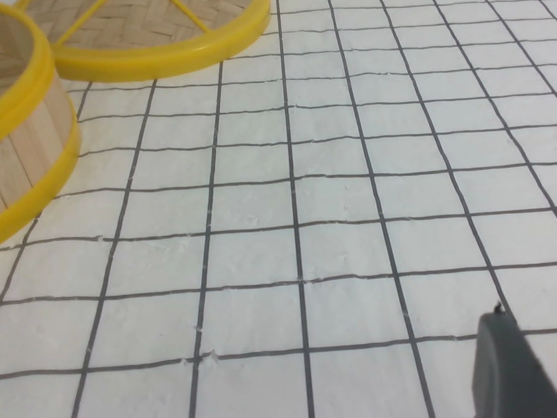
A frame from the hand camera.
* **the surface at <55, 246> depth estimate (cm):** 31.0
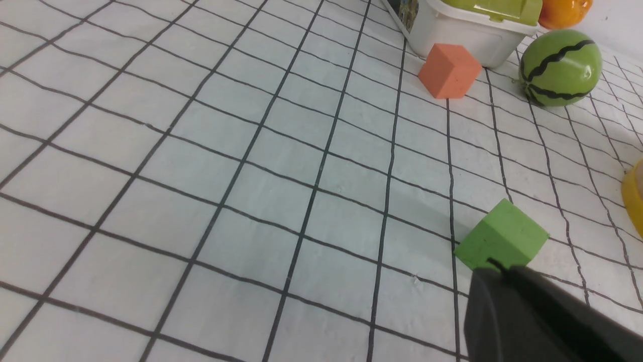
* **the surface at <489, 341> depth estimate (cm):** 9.5
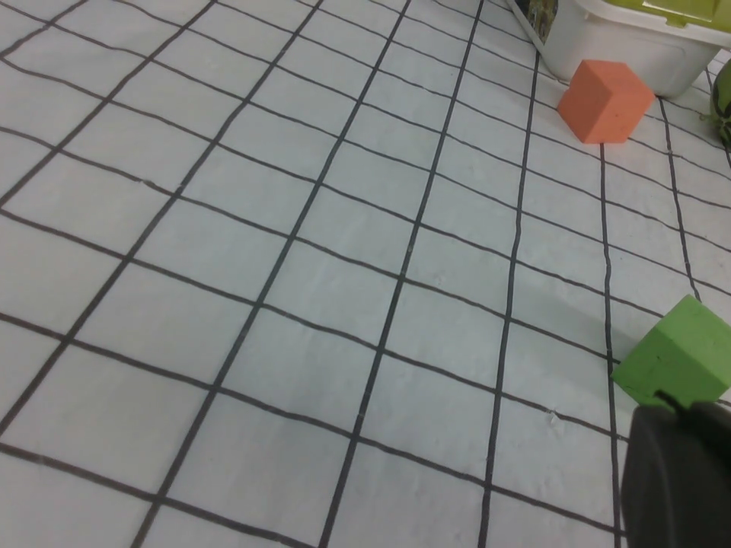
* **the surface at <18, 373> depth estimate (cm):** 21.5
